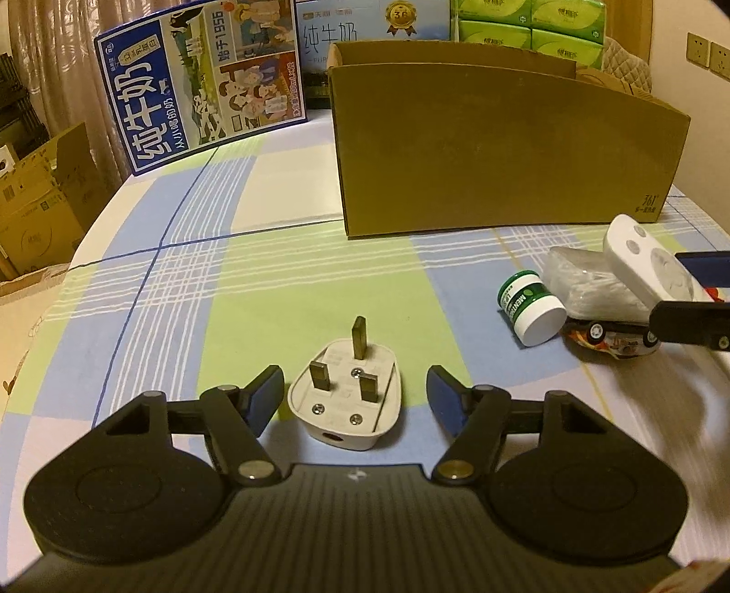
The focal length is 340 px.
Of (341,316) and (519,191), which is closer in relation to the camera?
(341,316)

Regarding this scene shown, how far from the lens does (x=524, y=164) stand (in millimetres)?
212

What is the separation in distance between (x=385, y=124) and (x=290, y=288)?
12.1 cm

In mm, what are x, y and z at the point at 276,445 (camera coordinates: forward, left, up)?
(144, 37, -73)

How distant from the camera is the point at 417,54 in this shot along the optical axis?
0.319m

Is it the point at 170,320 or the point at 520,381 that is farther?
the point at 170,320

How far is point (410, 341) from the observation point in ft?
0.606

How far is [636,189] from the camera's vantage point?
8.80 inches

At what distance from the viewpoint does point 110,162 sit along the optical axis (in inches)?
49.16

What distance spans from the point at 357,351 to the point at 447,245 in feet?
0.423

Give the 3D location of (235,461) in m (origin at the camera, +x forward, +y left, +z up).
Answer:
(0.061, 0.025, -0.036)

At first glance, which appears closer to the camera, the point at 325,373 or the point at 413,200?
the point at 325,373

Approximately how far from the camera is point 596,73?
0.911 feet

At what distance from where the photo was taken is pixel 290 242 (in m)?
0.258

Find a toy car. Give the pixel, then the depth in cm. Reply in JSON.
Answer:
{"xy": [612, 340], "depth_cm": 14.2}

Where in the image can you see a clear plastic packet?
(584, 282)

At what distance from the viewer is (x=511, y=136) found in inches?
7.70

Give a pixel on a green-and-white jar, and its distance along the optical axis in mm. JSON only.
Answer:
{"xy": [531, 310], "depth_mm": 161}

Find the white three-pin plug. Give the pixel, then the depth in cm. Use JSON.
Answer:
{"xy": [348, 398], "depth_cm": 13.9}

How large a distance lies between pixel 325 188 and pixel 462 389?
253 millimetres
